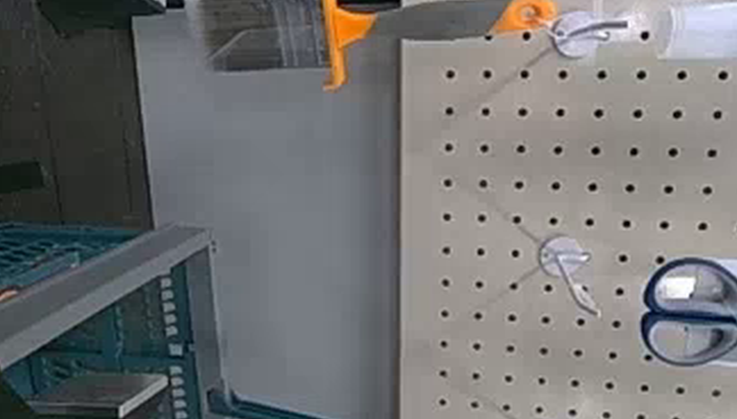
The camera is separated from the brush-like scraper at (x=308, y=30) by 0.322 m.
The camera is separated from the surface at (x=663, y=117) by 0.359 m.
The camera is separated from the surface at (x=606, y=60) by 0.359 m.
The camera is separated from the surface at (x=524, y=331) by 0.418 m.
